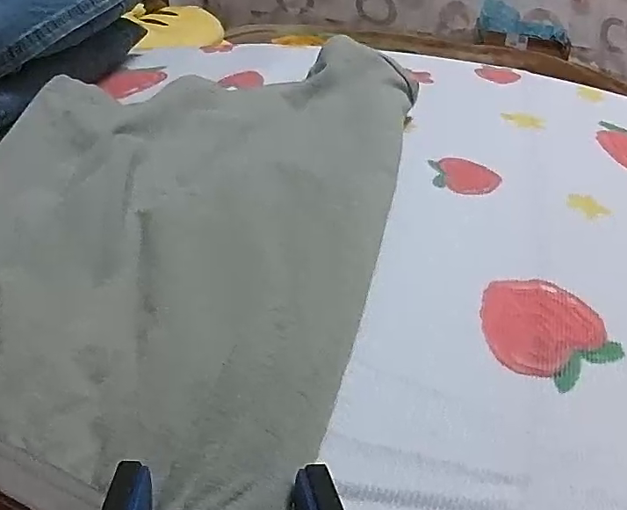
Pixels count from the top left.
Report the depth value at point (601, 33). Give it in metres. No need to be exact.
1.81

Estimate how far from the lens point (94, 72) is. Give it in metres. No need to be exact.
0.38

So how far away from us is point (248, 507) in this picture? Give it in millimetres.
121

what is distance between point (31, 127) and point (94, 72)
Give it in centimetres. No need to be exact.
11

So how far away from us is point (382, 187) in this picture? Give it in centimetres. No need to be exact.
24

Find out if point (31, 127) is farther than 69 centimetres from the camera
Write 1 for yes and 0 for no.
0

